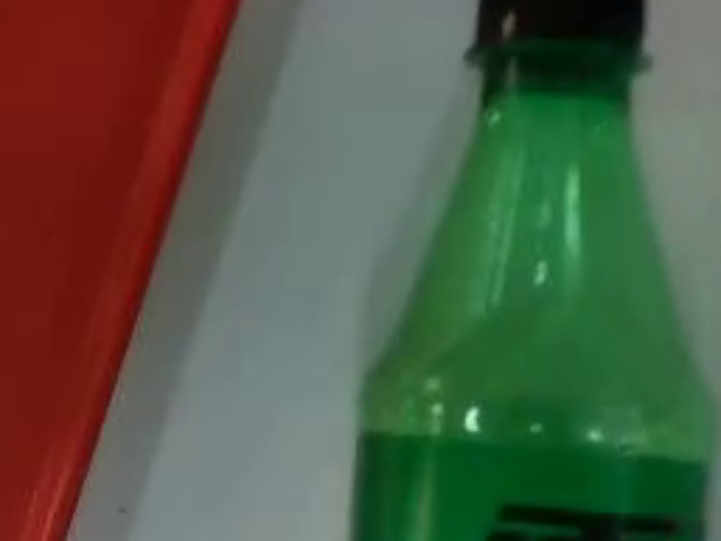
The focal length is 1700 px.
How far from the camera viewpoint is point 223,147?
0.326 m

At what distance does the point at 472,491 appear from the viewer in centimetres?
26.3

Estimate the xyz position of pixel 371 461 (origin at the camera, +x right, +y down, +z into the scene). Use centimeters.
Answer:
(0.2, 3.2, 28.5)

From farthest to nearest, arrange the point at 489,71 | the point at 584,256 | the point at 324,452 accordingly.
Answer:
the point at 324,452 > the point at 489,71 > the point at 584,256

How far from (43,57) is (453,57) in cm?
7.7

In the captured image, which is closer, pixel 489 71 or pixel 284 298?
pixel 489 71

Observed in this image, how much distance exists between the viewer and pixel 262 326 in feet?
1.059

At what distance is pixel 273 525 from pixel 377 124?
0.078 meters

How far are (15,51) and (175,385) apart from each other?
2.77 inches

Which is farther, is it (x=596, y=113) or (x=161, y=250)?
(x=161, y=250)

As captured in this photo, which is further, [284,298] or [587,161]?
[284,298]

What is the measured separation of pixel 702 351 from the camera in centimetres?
31.8

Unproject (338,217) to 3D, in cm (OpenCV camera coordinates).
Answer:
(-0.4, -1.0, 32.4)

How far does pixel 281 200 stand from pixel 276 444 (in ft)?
0.152

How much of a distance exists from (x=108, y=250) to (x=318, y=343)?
0.044m

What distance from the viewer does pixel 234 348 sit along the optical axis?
0.323 m

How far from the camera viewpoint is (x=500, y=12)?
0.956 ft

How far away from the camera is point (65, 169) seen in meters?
0.324

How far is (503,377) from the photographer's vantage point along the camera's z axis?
0.876 ft

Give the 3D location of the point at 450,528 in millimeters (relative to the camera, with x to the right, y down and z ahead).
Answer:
(14, 40, 264)

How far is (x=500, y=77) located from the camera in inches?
11.49

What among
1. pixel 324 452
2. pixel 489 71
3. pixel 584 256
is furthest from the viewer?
pixel 324 452
